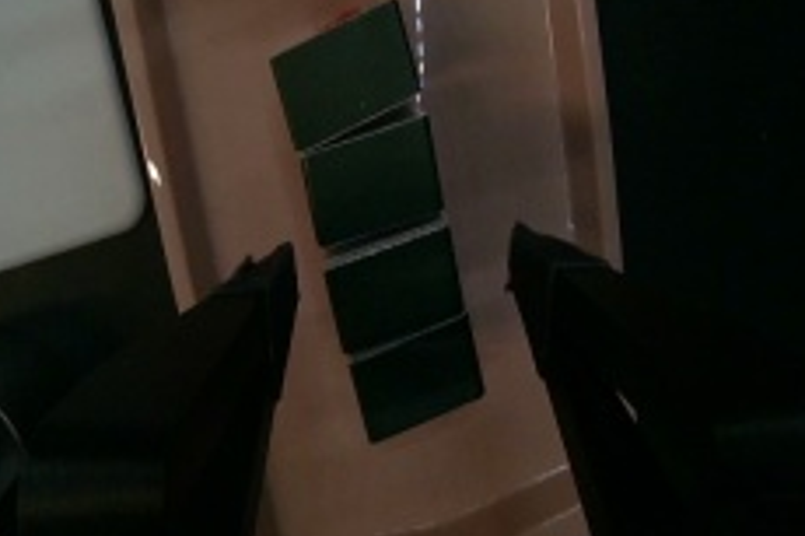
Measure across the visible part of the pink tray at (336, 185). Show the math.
Real span: about 16.3 cm
Edges: (156, 207), (612, 154)
Span in pixels = sqrt((612 - 156)^2 + (207 - 154)^2) = 459 px
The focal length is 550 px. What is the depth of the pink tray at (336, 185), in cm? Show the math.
Depth = focal length * real span / span in pixels = 550 * 16.3 / 459 = 19.5 cm
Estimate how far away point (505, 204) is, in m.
0.21
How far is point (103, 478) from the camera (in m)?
0.07
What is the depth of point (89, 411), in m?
0.08
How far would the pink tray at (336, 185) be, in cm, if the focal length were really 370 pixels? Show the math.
Depth = focal length * real span / span in pixels = 370 * 16.3 / 459 = 13.1 cm
